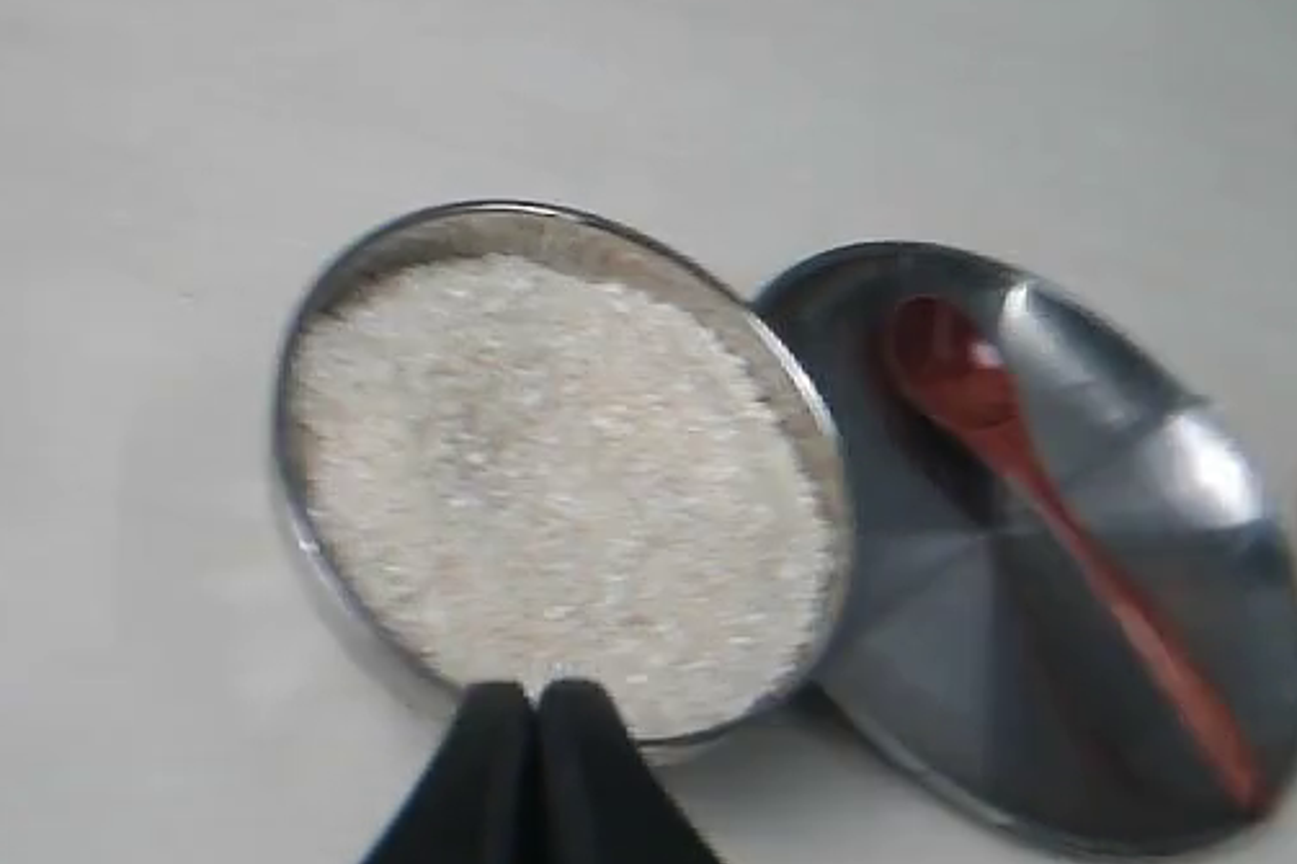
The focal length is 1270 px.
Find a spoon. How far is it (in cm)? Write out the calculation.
Position in the image: (1092, 571)
Edge pixels: (896, 307), (1240, 729)
Span in the image = √((1240 - 896)² + (729 - 307)²) = 544 px
True span ≈ 16.0 cm
Depth = focal length · true span / span in the image = 1270 · 16.0 / 544 = 37.4 cm
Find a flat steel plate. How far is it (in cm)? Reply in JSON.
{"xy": [1182, 460], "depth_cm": 42.1}
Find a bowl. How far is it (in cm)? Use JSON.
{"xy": [287, 432], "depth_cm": 26.2}
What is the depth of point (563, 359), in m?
0.31
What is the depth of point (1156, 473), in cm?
41.8
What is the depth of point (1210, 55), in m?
0.59
